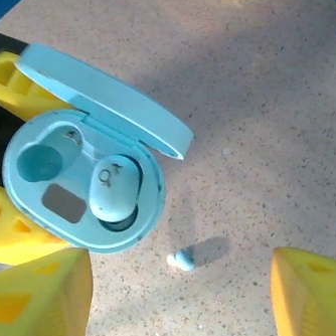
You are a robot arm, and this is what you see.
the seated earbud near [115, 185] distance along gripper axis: 33 millimetres.
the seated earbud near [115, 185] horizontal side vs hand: Left.
